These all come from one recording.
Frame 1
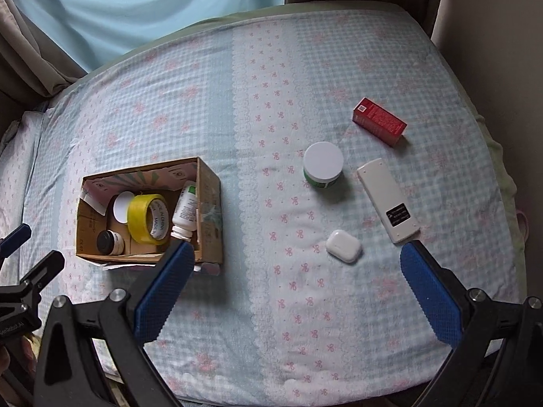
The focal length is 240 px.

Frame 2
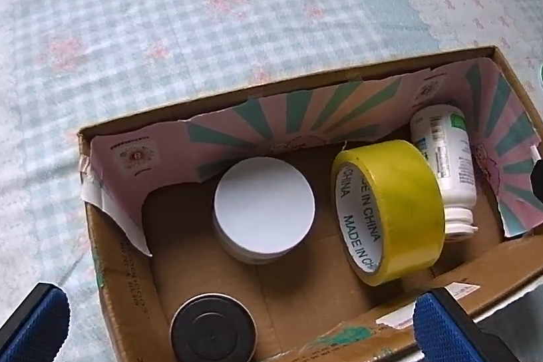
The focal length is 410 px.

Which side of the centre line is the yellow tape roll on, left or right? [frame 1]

Left

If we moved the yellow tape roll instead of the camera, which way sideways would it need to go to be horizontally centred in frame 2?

Left

